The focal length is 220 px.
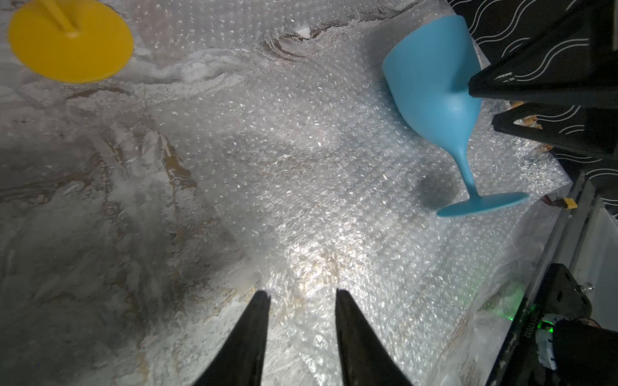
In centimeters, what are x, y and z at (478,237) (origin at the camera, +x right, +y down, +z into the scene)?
(21.1, 6.0, 26.2)

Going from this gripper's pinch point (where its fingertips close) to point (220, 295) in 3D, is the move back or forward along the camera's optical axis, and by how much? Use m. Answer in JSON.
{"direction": "forward", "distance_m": 0.066}

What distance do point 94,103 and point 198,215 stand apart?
0.362ft

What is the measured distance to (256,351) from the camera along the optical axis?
0.250 ft

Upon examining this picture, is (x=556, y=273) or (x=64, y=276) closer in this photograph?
(x=64, y=276)

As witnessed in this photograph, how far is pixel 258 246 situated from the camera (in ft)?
0.584

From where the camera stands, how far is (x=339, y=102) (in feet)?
0.788

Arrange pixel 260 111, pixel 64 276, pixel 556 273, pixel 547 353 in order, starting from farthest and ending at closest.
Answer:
pixel 556 273 > pixel 547 353 > pixel 260 111 > pixel 64 276

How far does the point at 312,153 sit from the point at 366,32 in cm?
18.5

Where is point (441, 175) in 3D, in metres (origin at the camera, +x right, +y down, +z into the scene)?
(0.169, -0.010, 0.267)

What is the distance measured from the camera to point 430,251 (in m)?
0.234

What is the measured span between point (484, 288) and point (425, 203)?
0.373ft

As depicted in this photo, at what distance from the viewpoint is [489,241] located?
0.267m

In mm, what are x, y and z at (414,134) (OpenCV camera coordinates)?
(135, -59, 268)

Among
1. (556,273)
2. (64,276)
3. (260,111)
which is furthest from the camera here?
(556,273)

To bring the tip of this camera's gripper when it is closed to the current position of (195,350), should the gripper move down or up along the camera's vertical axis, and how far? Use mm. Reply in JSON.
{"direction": "down", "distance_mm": 57}

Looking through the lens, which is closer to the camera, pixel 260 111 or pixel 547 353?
pixel 260 111

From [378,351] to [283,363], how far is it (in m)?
0.136

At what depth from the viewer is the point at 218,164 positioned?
7.18 inches

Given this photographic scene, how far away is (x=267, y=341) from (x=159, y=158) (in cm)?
15.7

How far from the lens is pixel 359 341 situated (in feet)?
0.216

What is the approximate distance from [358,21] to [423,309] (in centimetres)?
32.4

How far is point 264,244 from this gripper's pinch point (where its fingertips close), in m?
0.091

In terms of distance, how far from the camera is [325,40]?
25.3cm

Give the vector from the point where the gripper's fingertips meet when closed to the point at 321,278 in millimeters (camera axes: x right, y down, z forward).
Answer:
(14, 26, 93)

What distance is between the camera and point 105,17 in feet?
0.581

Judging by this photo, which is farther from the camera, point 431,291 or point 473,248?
point 473,248
